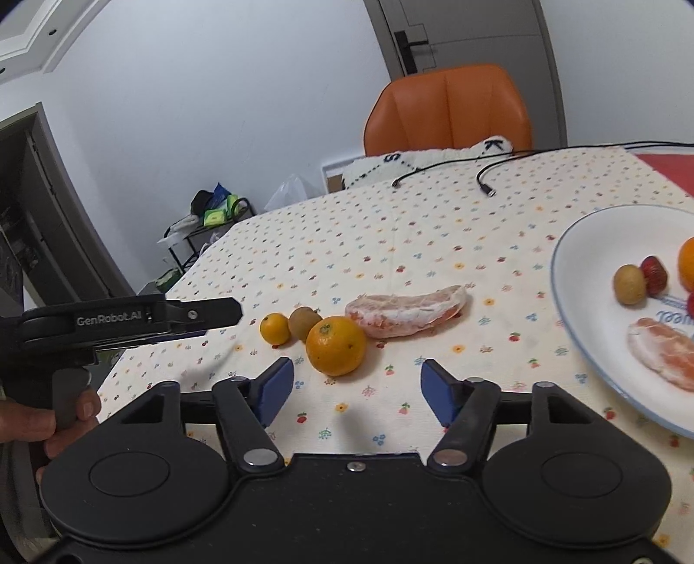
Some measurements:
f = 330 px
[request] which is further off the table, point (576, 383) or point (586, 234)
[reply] Point (586, 234).
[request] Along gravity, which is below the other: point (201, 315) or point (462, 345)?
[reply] Point (462, 345).
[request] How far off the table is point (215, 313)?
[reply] 7.2 centimetres.
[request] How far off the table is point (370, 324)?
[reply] 1.7 centimetres.
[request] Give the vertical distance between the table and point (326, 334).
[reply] 3.0 centimetres.
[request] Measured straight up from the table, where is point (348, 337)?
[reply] 2.5 centimetres.
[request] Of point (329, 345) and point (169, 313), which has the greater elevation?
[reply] Point (169, 313).
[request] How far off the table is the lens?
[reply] 15.6 centimetres.
